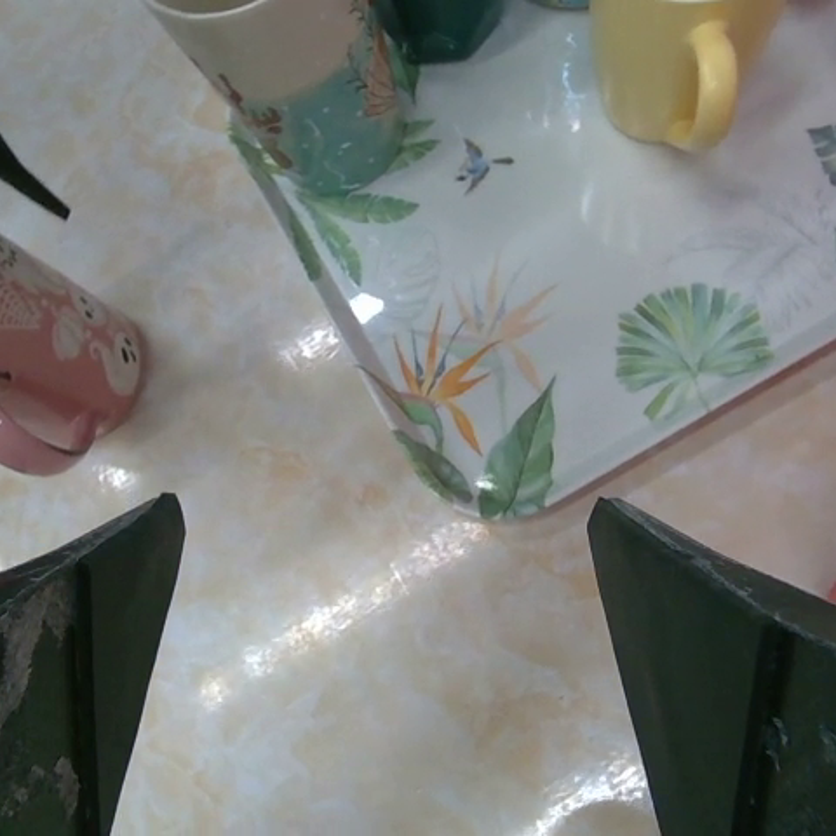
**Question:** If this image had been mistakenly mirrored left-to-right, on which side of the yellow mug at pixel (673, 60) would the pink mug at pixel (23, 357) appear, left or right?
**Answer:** right

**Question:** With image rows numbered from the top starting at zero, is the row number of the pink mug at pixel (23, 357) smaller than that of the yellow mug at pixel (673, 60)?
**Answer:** no

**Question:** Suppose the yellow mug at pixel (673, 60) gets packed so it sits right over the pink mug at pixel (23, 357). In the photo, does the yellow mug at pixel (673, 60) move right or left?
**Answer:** left

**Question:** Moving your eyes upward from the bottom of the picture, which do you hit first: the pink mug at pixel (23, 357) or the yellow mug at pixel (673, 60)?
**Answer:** the pink mug

